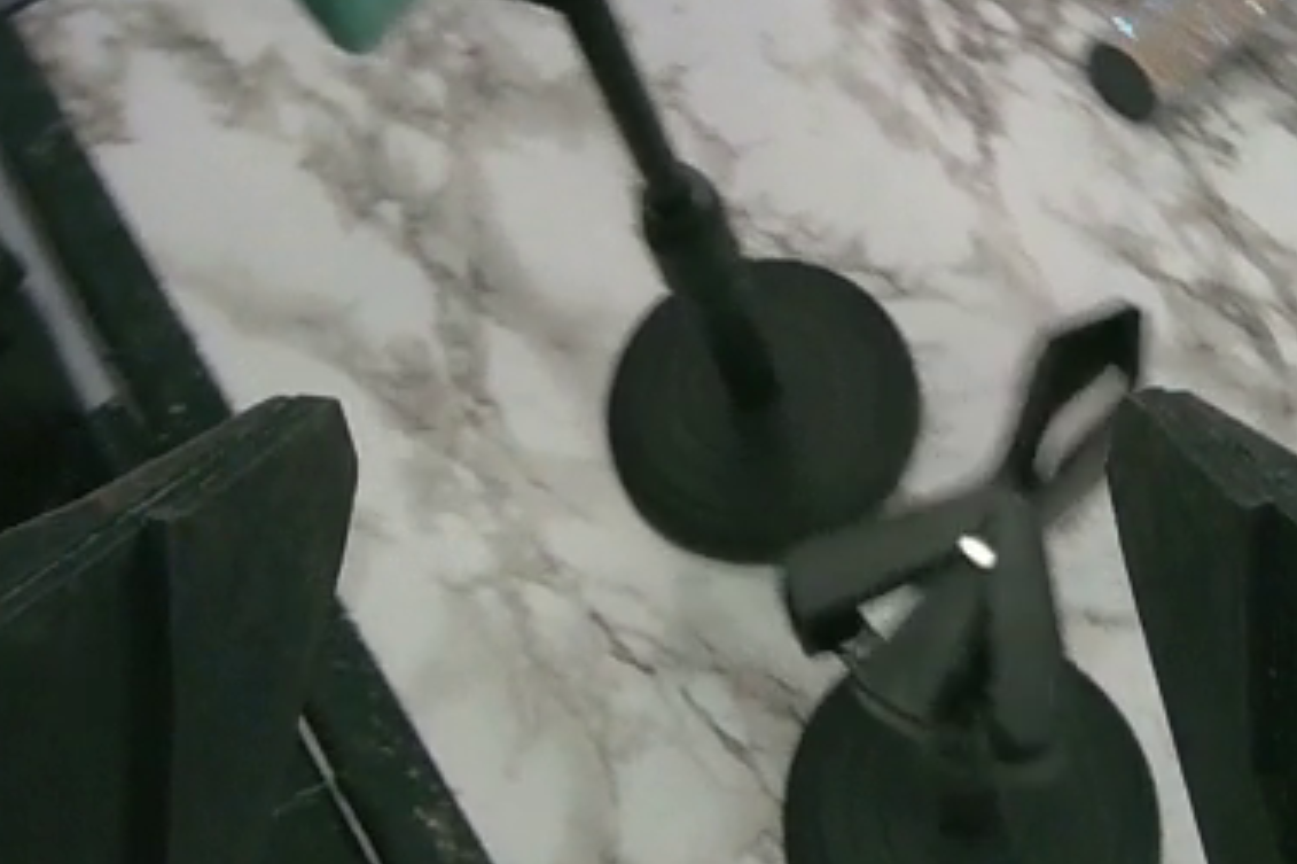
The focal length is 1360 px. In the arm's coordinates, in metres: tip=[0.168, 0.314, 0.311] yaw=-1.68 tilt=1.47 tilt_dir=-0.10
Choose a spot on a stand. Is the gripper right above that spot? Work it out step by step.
Stand: pixel (968, 814)
Where the gripper would land: (796, 644)
Offset right in the picture ≈ 0.030 m
Offset up in the picture ≈ 0.013 m, ignoring height (the point only appears below the landing spot because of the viewpoint)
Picture right, in the arm's axes = (cos(yaw), sin(yaw)) = (cos(-1.68), sin(-1.68)) = (-0.109, -0.994)
Picture up, in the arm's axes = (-sin(yaw), cos(yaw)) = (0.994, -0.109)
Move = offset right × picture right + offset up × picture up = 0.030 × (-0.109, -0.994) + 0.013 × (0.994, -0.109) = (0.010, -0.031) m
Goal = tip + move = (0.168, 0.314) + (0.010, -0.031) = (0.178, 0.283) m
Distance to move = √(0.010² + (-0.031)²) = 0.033 m
Lined up (within 0.02 m)? 0.033 ≥ 0.02, so no
